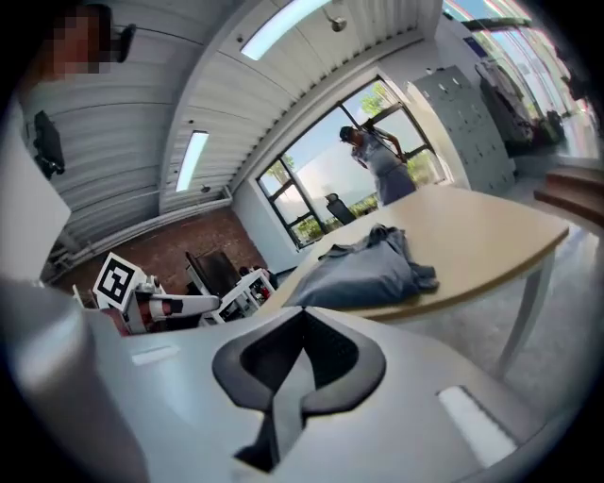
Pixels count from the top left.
Q1. Work out how far the spot at (226, 198) is from the camera's viewpoint.
[A] 6.37 metres [B] 3.36 metres [C] 1.78 metres
A1. [B]

Q2. Say the depth of the spot at (315, 169).
[A] 1.07 metres [B] 2.78 metres [C] 1.72 metres
A2. [B]

Q3. Which is closer: the spot at (359, 208), the spot at (268, 215)?
[A] the spot at (268, 215) [B] the spot at (359, 208)
A3. [B]

Q4. Who's closer to the camera, the spot at (293, 213) or the spot at (372, 183)?
[A] the spot at (293, 213) [B] the spot at (372, 183)
A4. [B]

Q5. Give the depth of the spot at (269, 141) relative to the camera.
[A] 1.75 metres [B] 2.47 metres
A5. [B]

Q6. Tell me the distance between the spot at (372, 183) and the spot at (226, 198).
[A] 6.02 metres [B] 18.33 metres [C] 3.45 metres [D] 10.50 metres
A6. [C]

